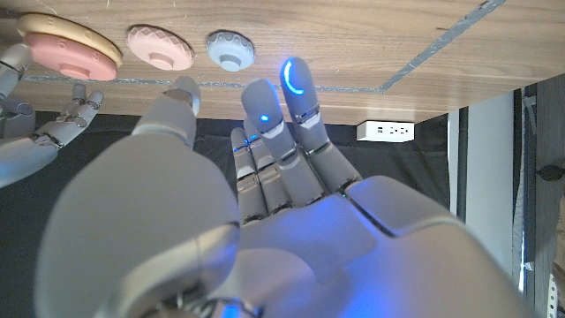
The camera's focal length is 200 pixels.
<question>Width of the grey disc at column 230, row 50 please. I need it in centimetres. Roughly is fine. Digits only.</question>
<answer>6</answer>
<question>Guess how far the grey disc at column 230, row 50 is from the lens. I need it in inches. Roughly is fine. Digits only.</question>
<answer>9</answer>
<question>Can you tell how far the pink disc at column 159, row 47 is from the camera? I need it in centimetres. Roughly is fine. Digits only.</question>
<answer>24</answer>
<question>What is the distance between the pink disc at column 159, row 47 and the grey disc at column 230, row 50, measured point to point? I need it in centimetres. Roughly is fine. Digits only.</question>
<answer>9</answer>
